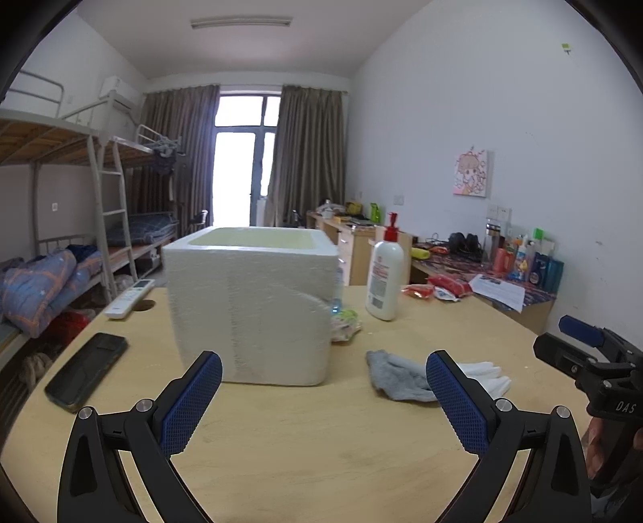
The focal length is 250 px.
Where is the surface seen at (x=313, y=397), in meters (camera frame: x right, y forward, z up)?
(-0.012, 0.264, -0.135)

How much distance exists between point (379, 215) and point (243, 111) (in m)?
2.746

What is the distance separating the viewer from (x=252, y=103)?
10.038 ft

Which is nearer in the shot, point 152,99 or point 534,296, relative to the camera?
point 534,296

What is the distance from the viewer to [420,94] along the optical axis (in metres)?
1.596

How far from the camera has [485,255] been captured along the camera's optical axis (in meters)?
1.038

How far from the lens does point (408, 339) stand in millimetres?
402

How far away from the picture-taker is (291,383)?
0.903 feet

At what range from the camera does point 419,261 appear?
3.235 feet

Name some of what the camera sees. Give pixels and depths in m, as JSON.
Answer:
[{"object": "foam box", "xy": [251, 305], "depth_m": 0.235}, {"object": "tabletop", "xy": [305, 443], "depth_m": 0.200}, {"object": "lotion bottle", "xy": [384, 277], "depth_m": 0.443}]

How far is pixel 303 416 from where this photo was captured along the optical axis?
234 mm

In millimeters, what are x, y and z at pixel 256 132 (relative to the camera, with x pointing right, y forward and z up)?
(-1042, 3246, 2287)

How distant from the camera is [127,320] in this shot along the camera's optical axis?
13.79 inches

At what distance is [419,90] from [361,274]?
1.741 metres

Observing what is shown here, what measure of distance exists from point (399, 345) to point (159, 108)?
14.385 ft

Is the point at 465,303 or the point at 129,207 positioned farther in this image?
the point at 129,207

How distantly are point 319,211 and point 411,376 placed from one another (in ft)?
9.605

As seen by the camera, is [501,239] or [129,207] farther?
[129,207]
